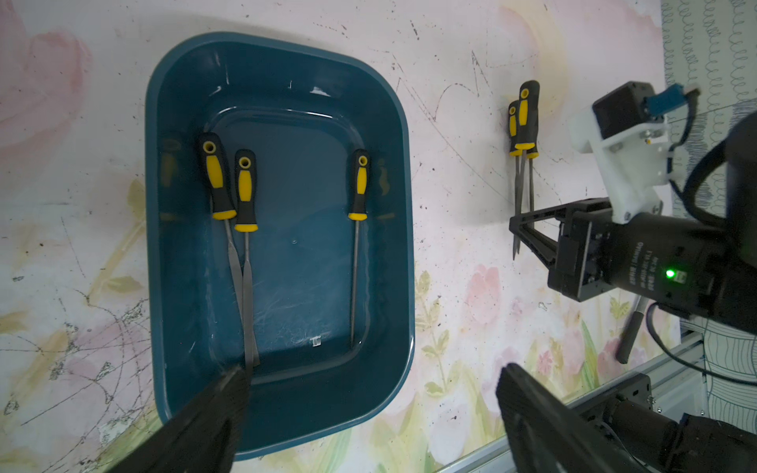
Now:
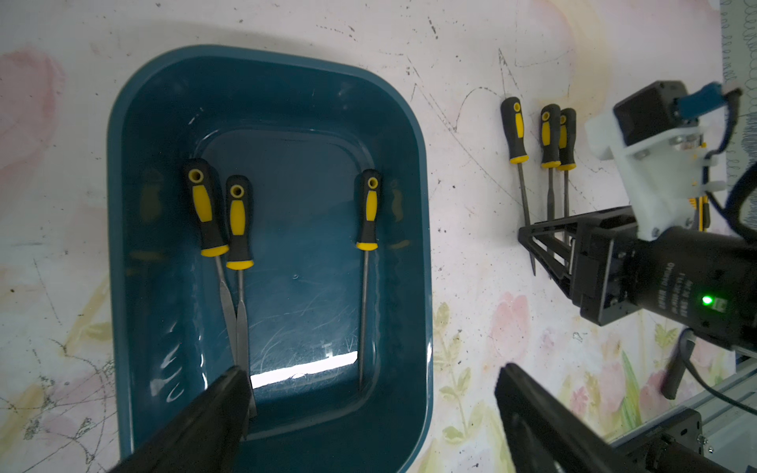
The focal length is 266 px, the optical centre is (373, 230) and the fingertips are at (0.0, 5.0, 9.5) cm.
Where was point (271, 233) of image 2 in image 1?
[273, 203]
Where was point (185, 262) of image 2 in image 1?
[196, 224]
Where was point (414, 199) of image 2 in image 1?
[399, 176]
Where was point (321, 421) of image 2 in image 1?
[316, 371]
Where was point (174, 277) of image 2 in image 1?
[188, 237]
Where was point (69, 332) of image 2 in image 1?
[92, 283]
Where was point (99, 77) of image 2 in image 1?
[121, 59]
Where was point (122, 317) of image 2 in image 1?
[157, 271]
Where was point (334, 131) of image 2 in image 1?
[329, 114]
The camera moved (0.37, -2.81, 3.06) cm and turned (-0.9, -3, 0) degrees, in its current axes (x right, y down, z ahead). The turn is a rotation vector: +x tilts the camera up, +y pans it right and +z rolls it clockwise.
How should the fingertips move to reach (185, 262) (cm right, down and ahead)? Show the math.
In image 1: (196, 224)
Lens distortion: small
Corrected for the turn = (196, 224) rotated by (0.9, 3, 0) degrees = (215, 220)
Shift in y = 220 − 262 = -42 px
Pixels from centre = 220 − 230 = -10 px
Depth = (focal length × move down − pixels from centre × move ahead) / shift = (266 × (-2.81) − (-10) × 3.06) / (-42) = (-747.46 − (-30.6)) / (-42) = -716.86 / (-42) = 17.1 cm
Right of the camera = (x − centre x) × depth / focal length = (185 − 373) × 17.1 / 266 = -12.1 cm
Down from the camera = (y − centre y) × depth / focal length = (262 − 230) × 17.1 / 266 = 2.1 cm
Offset = (right, down, depth) − fingertips = (-12.1, 2.1, 17.1) − (0.0, 5.0, 9.5) = (-12.1, -2.9, 7.6) cm
Would closing now pinch that exact spot? no
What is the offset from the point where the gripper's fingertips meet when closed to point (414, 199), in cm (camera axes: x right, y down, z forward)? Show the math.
In image 1: (399, 176)
Lens distortion: small, but non-square pixels can throw off triangulation
Depth by eye ≈ 17.7 cm
Right of the camera ≈ 2.8 cm
Down from the camera ≈ -1.9 cm
Offset = (right, down, depth) − fingertips = (2.8, -1.9, 17.7) − (0.0, 5.0, 9.5) = (2.8, -6.9, 8.2) cm
Would closing now pinch that exact spot? no
